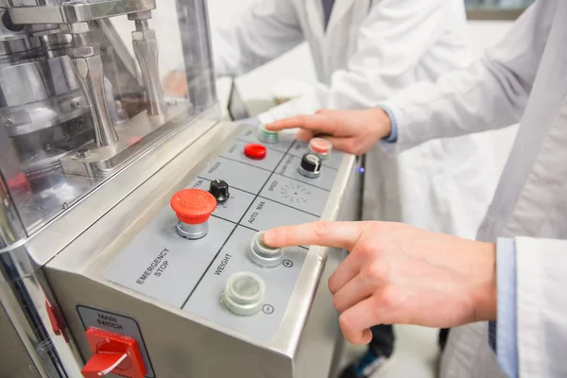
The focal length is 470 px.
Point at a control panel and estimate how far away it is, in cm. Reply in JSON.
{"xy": [231, 232], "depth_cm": 42.6}
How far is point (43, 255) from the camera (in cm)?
38.2
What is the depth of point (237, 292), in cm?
35.7
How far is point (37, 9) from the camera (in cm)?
40.0
